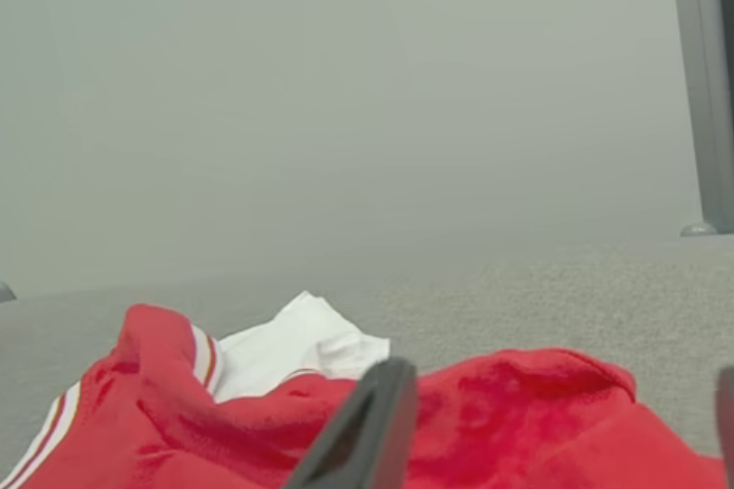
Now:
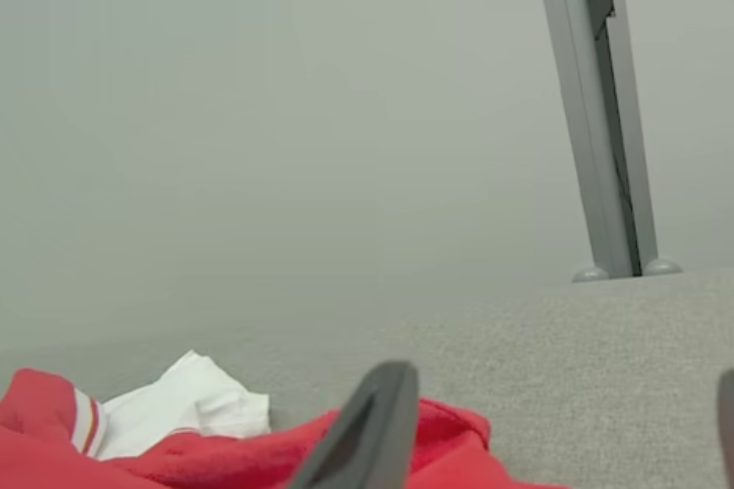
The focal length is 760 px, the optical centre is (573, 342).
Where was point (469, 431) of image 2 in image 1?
[615, 386]
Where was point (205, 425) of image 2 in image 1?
[326, 367]
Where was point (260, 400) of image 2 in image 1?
[380, 344]
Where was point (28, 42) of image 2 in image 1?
out of view
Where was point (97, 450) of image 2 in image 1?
[216, 388]
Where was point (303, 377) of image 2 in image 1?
[420, 323]
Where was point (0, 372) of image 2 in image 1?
[115, 307]
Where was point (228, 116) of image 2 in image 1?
[335, 56]
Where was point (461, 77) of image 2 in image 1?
[574, 17]
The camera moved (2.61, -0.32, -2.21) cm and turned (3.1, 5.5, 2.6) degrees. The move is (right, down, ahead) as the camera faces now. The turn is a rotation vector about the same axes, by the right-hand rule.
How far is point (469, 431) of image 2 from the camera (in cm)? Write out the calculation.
Match in image 1: (615, 386)
Lens distortion: small
Without the rotation = (615, 386) rotated by (-3.1, -5.5, -2.6) degrees = (545, 427)
Shift in x = 545 − 469 = 76 px
Pixels from centre = 545 − 573 = -28 px
Depth = (focal length × move right − pixels from centre × move ahead) ÷ shift = (760 × 2.61 − (-28) × (-2.21)) ÷ 76 = (1983.6 − 61.88) ÷ 76 = 1921.72 ÷ 76 = 25.3 cm
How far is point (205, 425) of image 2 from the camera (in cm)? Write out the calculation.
Match in image 1: (326, 367)
Lens distortion: small
Without the rotation = (326, 367) rotated by (-3.1, -5.5, -2.6) degrees = (244, 423)
Shift in x = 244 − 205 = 39 px
Pixels from centre = 244 − 573 = -329 px
Depth = (focal length × move right − pixels from centre × move ahead) ÷ shift = (760 × 2.61 − (-329) × (-2.21)) ÷ 39 = (1983.6 − 727.09) ÷ 39 = 1256.51 ÷ 39 = 32.2 cm
